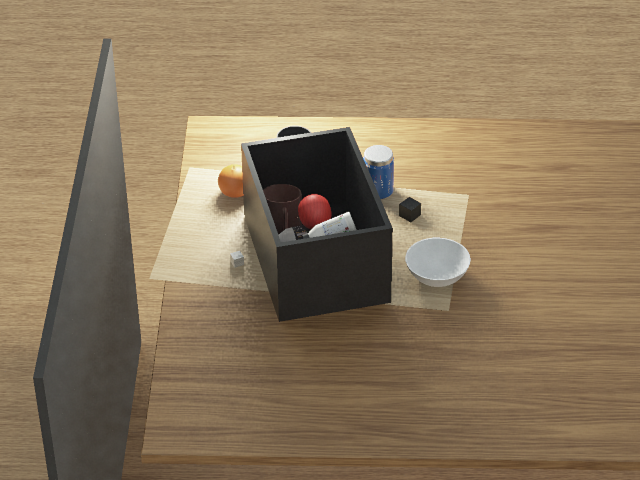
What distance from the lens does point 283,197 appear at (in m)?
4.385

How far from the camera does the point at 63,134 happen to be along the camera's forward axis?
603.2 centimetres

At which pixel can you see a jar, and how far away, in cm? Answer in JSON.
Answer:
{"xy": [381, 168], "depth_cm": 441.4}

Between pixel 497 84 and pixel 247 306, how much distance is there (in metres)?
2.265

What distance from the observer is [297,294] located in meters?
4.114

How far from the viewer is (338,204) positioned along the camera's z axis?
4.462m

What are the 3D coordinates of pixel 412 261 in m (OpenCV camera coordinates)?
(0.212, 0.049, 4.264)

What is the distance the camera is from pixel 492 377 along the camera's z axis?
401.2cm

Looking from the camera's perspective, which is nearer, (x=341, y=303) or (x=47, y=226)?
(x=341, y=303)

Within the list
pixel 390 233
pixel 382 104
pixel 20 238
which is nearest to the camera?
pixel 390 233

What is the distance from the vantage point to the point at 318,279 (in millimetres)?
4100

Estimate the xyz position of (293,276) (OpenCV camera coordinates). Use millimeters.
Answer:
(-58, 80, 4077)

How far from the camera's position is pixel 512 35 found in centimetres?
644.0

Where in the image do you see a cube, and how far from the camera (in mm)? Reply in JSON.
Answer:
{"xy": [409, 209], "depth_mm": 4391}

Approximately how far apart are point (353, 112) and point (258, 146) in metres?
1.842

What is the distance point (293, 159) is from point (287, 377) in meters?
0.584

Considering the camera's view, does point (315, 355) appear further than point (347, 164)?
No

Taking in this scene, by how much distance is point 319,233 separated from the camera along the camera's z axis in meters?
4.096

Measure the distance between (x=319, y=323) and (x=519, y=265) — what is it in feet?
1.640
